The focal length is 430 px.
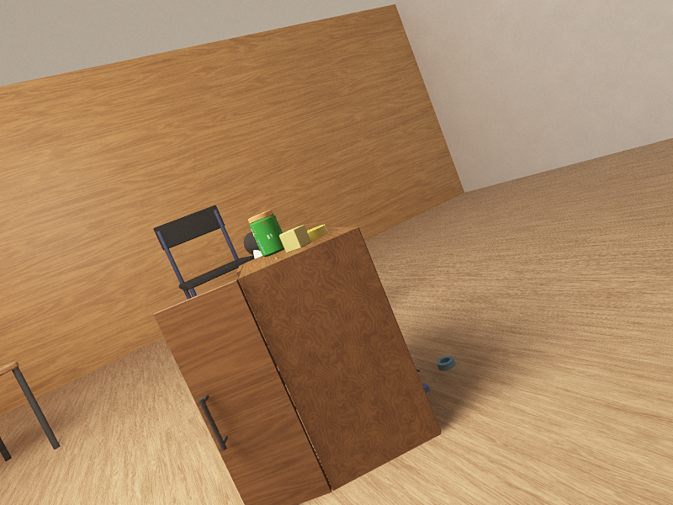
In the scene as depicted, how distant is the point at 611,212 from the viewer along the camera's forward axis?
7.081ft

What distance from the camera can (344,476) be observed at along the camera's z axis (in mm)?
963

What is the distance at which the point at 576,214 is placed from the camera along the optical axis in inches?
94.04

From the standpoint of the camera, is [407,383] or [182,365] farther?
[407,383]

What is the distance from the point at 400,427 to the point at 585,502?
0.387 m

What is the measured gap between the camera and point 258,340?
2.977ft

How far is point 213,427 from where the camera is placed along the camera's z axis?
898 mm

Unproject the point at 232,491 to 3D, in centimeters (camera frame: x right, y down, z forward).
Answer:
(-26.9, 61.9, 111.3)

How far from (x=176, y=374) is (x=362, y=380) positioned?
189.5 centimetres

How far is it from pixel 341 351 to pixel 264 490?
35.4cm

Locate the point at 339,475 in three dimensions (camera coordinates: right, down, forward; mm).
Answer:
(7, 498, 960)

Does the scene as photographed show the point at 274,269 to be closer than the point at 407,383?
Yes

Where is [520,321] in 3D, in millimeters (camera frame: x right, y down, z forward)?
(597, 223, 1399)

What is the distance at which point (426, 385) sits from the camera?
1210 mm

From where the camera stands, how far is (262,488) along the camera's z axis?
37.55 inches

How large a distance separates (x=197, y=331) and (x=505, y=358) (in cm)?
83.5

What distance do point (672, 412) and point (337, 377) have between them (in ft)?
2.082

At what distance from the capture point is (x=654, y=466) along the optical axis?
0.701m

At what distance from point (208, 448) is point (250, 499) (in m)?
0.519

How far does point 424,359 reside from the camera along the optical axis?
1406 mm
